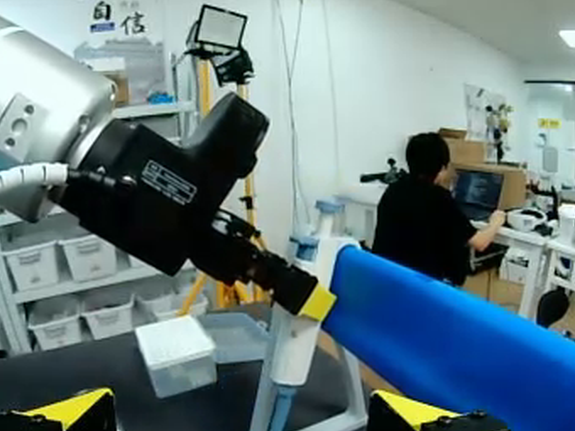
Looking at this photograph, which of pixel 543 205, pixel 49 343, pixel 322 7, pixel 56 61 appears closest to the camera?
pixel 56 61

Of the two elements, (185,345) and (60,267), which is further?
(60,267)

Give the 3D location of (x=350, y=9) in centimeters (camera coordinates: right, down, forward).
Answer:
(61.2, -186.8, 280.4)

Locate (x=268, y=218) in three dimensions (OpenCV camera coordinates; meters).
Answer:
(-0.142, 0.023, 2.618)

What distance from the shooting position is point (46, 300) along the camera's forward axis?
1.666 meters

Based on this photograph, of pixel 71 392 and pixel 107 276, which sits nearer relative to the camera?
pixel 71 392

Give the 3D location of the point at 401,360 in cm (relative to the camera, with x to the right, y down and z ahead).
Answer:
(7.0, 8.3, 19.3)

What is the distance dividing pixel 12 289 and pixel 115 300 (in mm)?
640

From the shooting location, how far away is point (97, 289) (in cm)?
183.1

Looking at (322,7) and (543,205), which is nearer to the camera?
(322,7)

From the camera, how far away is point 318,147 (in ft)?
9.138

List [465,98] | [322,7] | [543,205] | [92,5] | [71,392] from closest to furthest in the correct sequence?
[71,392] → [92,5] → [322,7] → [543,205] → [465,98]

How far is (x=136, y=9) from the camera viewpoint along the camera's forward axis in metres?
1.969

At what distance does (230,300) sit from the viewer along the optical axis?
1929 mm

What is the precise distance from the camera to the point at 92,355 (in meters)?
0.562

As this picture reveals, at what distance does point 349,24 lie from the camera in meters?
2.805

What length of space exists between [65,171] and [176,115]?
219.3 centimetres

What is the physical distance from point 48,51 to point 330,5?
313.0 centimetres

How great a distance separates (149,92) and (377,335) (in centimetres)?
227.7

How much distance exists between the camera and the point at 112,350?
585mm

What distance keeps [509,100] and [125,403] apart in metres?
5.575

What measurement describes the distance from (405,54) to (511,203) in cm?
170.9

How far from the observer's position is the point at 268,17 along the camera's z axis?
2.440 metres
